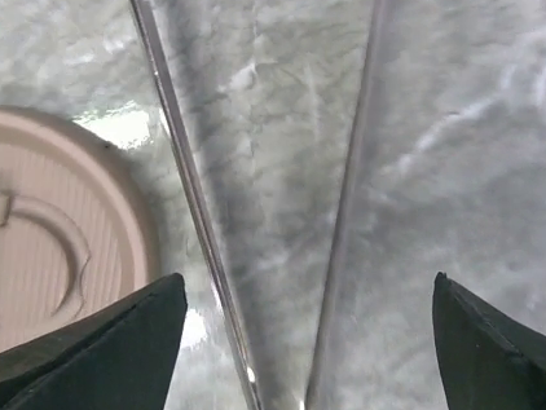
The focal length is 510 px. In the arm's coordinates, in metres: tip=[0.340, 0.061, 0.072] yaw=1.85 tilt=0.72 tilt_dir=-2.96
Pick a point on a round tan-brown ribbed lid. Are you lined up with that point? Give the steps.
Round tan-brown ribbed lid: at (27, 232)
Spot straight below the gripper: (300, 248)
Gap right in the picture ≈ -0.099 m
Gap up in the picture ≈ 0.011 m
Picture right, in the arm's axes = (cos(yaw), sin(yaw)) = (cos(1.85), sin(1.85)) = (-0.276, 0.961)
Picture up, in the arm's axes = (-sin(yaw), cos(yaw)) = (-0.961, -0.276)
Move = gap right · picture right + gap up · picture up = -0.099 · (-0.276, 0.961) + 0.011 · (-0.961, -0.276) = (0.017, -0.098) m
Goal = tip + move = (0.340, 0.061) + (0.017, -0.098) = (0.357, -0.037) m
Length of the move = √(0.017² + (-0.098)²) = 0.099 m
Lined up (within 0.02 m)? 0.099 ≥ 0.02, so no
